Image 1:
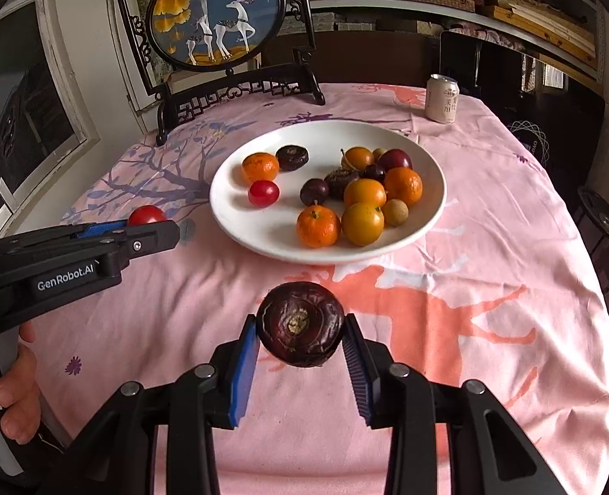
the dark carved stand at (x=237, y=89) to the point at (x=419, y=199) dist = 503 millimeters
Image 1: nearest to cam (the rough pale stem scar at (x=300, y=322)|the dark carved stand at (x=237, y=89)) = The rough pale stem scar
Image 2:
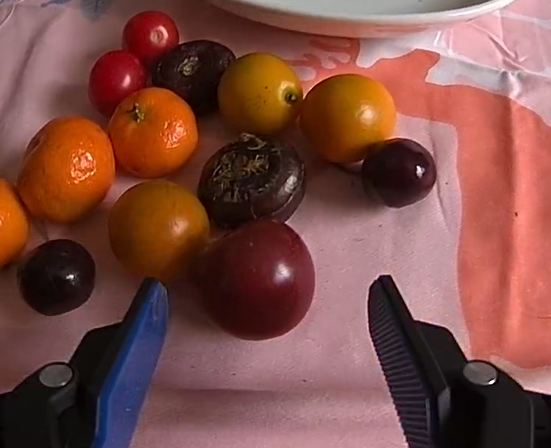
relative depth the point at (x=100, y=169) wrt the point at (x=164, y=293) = 43 millimeters
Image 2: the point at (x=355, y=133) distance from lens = 166 millimeters
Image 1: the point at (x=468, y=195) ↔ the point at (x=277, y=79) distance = 485 millimeters
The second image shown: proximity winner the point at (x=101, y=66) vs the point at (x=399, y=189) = The point at (x=399, y=189)
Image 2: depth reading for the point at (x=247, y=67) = 174 millimeters
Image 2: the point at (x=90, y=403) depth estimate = 73 millimeters
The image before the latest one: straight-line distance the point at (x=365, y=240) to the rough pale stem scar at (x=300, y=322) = 123 millimeters
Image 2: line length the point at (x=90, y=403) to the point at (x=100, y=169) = 109 millimeters
